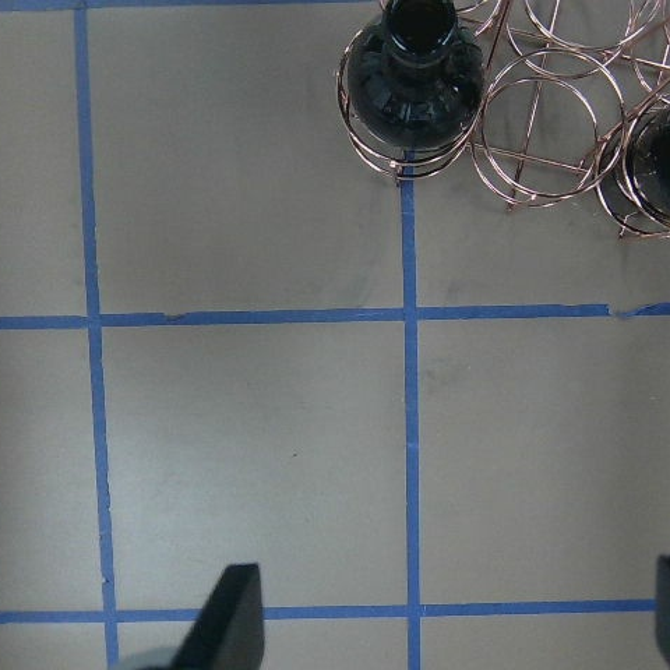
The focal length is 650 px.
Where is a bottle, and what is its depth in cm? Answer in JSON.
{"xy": [413, 66], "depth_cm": 24.3}
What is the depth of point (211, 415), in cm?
50.3
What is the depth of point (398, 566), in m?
0.51
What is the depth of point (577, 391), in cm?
50.2
